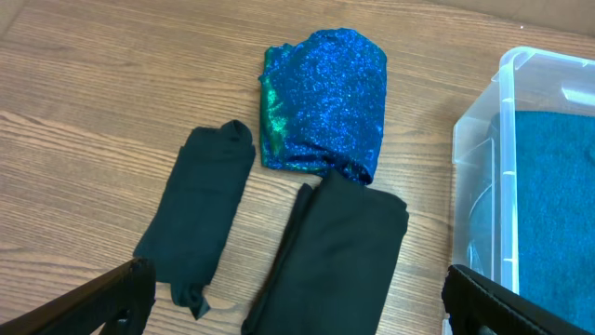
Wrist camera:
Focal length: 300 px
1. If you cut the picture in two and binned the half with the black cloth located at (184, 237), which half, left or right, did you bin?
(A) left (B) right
A
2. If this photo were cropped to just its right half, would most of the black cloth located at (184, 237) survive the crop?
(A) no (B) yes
A
